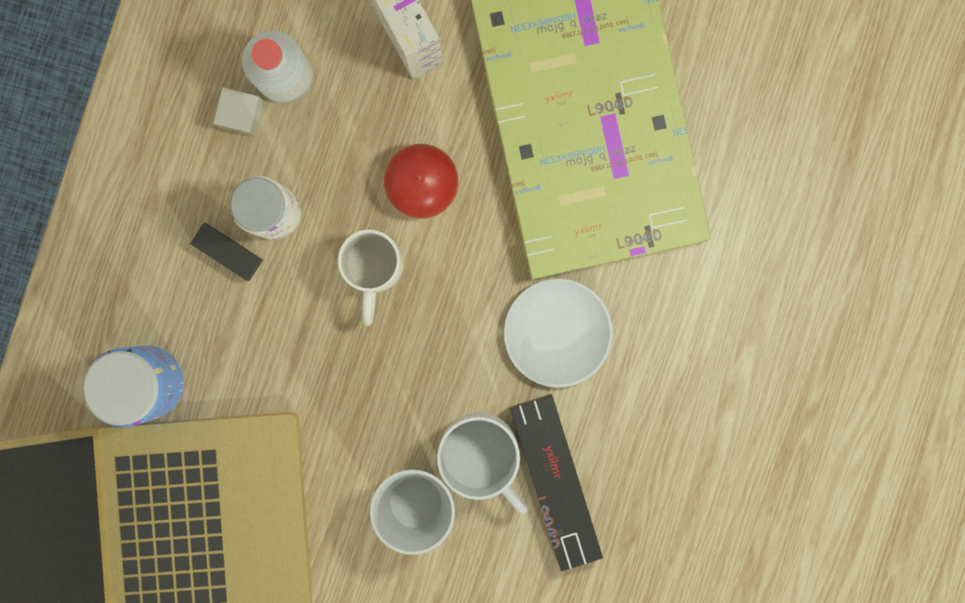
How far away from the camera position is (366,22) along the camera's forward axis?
186.9cm

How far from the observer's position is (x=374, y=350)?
73.51 inches

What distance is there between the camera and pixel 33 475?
1759 mm

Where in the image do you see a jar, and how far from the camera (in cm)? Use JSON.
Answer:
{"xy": [133, 385], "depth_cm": 172.0}

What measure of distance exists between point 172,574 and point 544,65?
68.8cm

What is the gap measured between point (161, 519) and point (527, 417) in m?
0.417

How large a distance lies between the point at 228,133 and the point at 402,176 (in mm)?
215

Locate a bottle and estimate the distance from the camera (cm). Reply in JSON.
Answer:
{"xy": [277, 67], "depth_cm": 172.6}

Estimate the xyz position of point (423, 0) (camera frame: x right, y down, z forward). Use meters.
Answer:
(-0.066, -0.333, 1.869)

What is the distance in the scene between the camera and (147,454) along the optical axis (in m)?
1.854

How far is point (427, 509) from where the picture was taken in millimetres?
1862

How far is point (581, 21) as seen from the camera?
1.812 m

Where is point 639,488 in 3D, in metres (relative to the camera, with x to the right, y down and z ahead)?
(0.174, 0.206, 1.866)

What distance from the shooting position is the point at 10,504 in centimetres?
172.5

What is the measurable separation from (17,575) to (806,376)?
868mm

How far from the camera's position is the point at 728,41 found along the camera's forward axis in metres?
1.869
